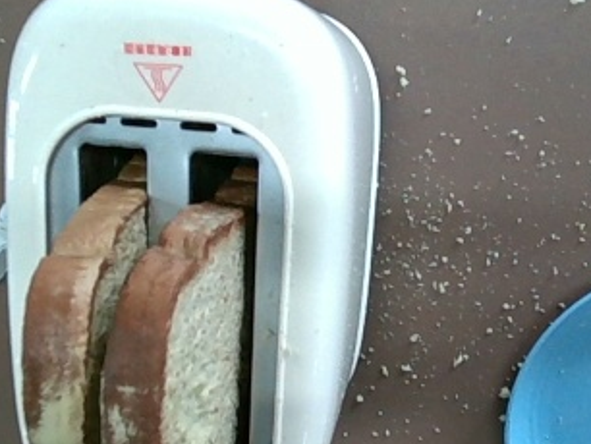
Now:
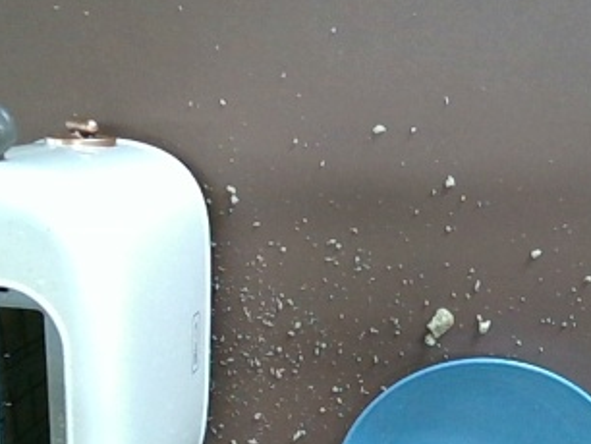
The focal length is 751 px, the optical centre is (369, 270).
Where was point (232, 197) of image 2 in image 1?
[401, 80]
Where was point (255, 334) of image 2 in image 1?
[418, 242]
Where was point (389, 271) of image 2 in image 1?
[577, 167]
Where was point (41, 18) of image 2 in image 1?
out of view
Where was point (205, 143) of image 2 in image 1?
[373, 15]
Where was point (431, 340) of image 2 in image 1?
out of view
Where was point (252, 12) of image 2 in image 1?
out of view
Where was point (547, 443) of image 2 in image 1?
out of view
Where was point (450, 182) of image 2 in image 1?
out of view
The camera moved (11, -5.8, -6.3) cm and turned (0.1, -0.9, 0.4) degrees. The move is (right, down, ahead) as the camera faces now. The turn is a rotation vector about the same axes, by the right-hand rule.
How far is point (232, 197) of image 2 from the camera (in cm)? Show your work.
Match in image 1: (401, 80)
Lens distortion: small
Corrected for the turn = (401, 80) rotated by (-0.1, 0.9, -0.4) degrees = (411, 81)
Parallax in x = 411 - 232 = 179 px
Pixels from centre = 411 - 369 = 42 px
Depth = (focal length * move right - pixels from centre * move ahead) / parallax = (751 * 11 - 42 * (-6.3)) / 179 = (8261 - (-264.6)) / 179 = 8525.6 / 179 = 47.6 cm
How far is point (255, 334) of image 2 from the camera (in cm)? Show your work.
Match in image 1: (418, 242)
Lens distortion: small
Corrected for the turn = (418, 242) rotated by (-0.1, 0.9, -0.4) degrees = (430, 243)
Parallax in x = 430 - 255 = 175 px
Pixels from centre = 430 - 369 = 61 px
Depth = (focal length * move right - pixels from centre * move ahead) / parallax = (751 * 11 - 61 * (-6.3)) / 175 = (8261 - (-384.3)) / 175 = 8645.3 / 175 = 49.4 cm
